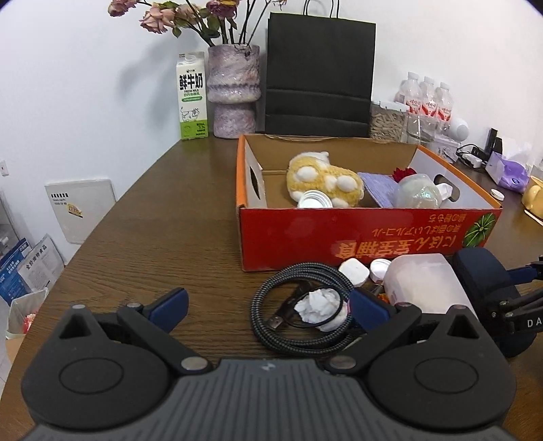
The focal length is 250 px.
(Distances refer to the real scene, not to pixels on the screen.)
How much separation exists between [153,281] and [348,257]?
191 millimetres

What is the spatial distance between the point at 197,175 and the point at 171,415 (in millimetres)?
417

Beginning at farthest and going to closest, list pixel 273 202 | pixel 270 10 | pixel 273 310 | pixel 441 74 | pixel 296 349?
1. pixel 441 74
2. pixel 270 10
3. pixel 273 202
4. pixel 273 310
5. pixel 296 349

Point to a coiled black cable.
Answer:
(256,309)

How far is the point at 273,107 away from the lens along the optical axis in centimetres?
55.4

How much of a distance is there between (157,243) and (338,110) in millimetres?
501

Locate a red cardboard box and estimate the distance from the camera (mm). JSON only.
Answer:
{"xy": [356, 237], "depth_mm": 219}

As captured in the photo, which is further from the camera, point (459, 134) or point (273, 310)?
point (459, 134)

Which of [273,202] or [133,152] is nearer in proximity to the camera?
[273,202]

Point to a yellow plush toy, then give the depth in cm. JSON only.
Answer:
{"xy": [322, 181], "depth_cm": 30.8}

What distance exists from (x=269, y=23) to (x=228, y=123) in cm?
27.3

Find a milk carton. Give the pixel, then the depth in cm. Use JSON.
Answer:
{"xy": [191, 96], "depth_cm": 55.2}

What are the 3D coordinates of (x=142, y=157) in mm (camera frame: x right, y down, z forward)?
(-423, -230, 748)

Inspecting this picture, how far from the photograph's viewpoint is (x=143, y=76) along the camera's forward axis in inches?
23.32

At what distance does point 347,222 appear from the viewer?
207 mm

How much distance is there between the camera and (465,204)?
289 mm

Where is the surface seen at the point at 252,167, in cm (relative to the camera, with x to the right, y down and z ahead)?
(-2.3, -7.8, 33.0)

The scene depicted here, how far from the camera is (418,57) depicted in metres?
0.523

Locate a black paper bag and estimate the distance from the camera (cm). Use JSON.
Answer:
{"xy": [319, 74], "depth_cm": 50.6}

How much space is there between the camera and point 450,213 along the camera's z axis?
21.2cm

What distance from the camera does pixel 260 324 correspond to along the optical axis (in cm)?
17.8

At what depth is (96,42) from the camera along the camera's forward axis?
0.501m
